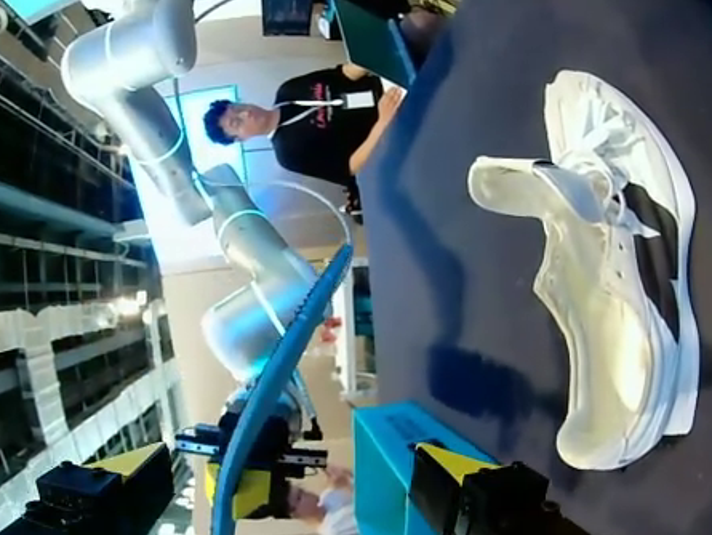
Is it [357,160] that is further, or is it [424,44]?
[357,160]

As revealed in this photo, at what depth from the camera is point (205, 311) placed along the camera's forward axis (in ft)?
7.425

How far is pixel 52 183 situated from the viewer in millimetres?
3283

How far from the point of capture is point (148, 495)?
0.066 metres

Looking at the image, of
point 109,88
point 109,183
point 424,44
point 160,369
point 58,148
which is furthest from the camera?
point 160,369

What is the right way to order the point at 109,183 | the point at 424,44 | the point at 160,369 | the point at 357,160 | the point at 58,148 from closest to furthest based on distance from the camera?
1. the point at 424,44
2. the point at 357,160
3. the point at 58,148
4. the point at 109,183
5. the point at 160,369

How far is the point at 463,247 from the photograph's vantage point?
51.0 centimetres

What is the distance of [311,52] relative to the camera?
2267 millimetres

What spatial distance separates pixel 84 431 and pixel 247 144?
452.8 centimetres

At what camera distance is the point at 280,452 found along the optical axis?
251 mm

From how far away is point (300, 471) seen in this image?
0.822 ft

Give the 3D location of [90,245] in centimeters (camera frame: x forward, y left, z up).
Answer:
(440.6, 437.0, 55.2)

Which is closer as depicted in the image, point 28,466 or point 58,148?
point 28,466

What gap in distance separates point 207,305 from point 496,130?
2.299m

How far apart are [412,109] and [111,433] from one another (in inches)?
227.80

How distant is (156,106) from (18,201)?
170.51 inches

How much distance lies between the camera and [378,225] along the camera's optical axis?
930 millimetres

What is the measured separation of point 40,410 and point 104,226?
3139mm

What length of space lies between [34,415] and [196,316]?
3.124 metres

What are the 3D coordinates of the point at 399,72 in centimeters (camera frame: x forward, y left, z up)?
(90.4, -15.5, 59.1)

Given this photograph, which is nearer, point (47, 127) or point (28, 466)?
point (28, 466)

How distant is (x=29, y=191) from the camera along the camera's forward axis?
9.223ft

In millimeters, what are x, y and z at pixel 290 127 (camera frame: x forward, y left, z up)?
(1313, 248, 592)
